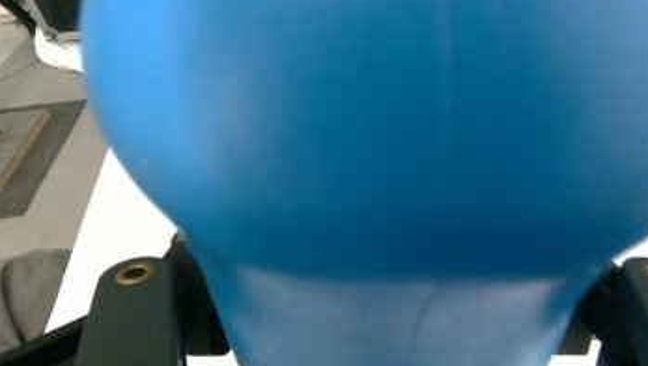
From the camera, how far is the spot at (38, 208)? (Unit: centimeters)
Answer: Roughly 120.1 centimeters from the viewpoint.
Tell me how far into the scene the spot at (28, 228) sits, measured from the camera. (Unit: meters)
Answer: That's 1.146 meters.
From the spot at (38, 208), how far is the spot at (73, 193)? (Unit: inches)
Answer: Looks like 3.9 inches.
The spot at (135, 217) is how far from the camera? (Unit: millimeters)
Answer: Somewhere near 234 millimeters.
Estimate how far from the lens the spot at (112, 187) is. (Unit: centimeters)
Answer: 25.4 centimeters or so.
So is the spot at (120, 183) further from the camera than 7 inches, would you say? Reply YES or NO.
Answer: YES
